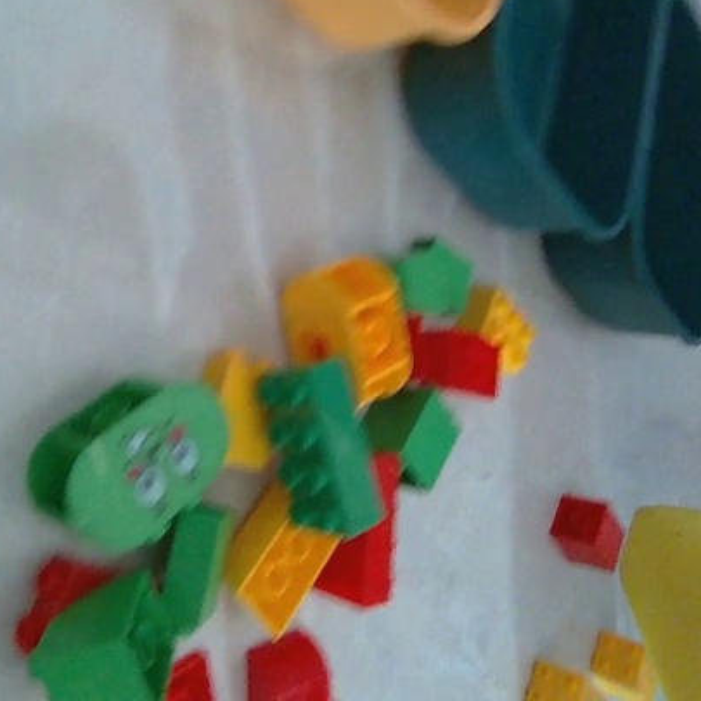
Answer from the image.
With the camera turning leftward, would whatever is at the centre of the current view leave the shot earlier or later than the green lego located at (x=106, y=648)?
earlier

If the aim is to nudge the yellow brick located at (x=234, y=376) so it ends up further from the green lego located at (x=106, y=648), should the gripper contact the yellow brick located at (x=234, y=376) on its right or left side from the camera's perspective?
left

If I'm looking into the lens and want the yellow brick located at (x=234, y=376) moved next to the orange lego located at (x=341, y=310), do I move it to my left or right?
left

